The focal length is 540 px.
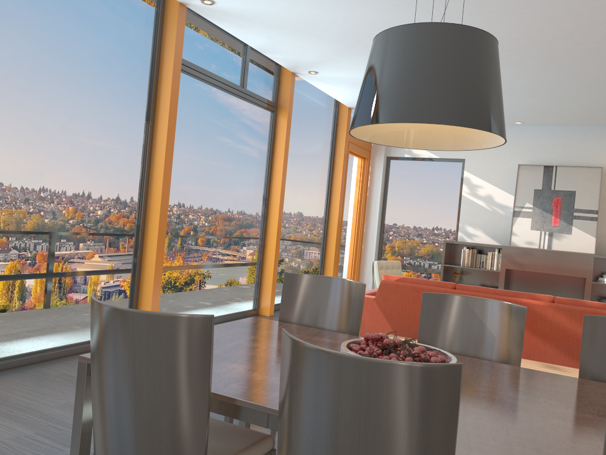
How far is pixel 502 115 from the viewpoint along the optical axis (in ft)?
6.02

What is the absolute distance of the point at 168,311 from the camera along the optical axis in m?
5.48

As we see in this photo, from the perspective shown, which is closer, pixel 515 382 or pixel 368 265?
pixel 515 382

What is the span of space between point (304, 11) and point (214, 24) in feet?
4.09

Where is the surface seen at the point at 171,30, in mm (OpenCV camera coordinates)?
(-1206, -1805, 4960)

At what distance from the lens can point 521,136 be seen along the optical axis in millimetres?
8833

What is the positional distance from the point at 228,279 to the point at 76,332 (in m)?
2.17

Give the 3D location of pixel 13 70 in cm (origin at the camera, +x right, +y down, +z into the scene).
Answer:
(-202, -110, 378)

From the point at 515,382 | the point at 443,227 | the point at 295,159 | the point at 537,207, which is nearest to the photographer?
the point at 515,382

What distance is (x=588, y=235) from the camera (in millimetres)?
8081

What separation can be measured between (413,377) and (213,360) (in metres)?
1.01

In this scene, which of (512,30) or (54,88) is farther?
(512,30)

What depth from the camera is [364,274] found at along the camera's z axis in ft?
32.3

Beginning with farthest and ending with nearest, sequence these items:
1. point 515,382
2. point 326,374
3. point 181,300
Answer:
1. point 181,300
2. point 515,382
3. point 326,374

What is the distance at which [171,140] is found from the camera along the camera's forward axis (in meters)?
5.00

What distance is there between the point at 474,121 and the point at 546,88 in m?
5.58

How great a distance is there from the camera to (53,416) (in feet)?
10.3

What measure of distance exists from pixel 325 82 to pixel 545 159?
3958mm

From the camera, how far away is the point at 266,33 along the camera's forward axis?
18.2 ft

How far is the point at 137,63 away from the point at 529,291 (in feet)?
20.9

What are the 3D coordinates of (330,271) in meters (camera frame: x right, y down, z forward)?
(0.45, 0.70, 8.71)

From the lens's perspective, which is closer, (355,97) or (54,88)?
(54,88)

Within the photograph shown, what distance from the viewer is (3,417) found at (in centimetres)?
306
